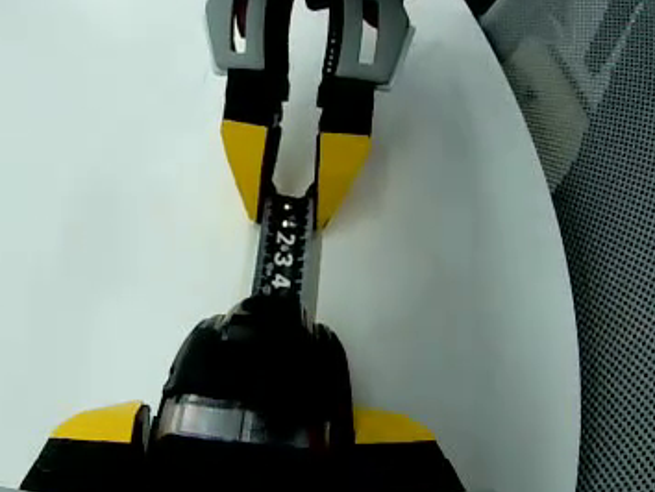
the depth at point (111, 389) (millimeters)? Number only.

143

Ranking point (19, 78) and the case at (250, 433) by distance from the camera, which comes out farther?

point (19, 78)

How far back from the lens is point (407, 302) (millimeters)? Number only.

178

From this vantage point, how far off is point (522, 224) (millimeters)? Number only.

205

Along the viewing direction, how far away is point (522, 276) (millimeters)? Number only.

191

So how far away from us is point (480, 217) in this picture (millimeters)? Number only.

205

camera to point (215, 28) distance pls
[millimeters] Number only.

143

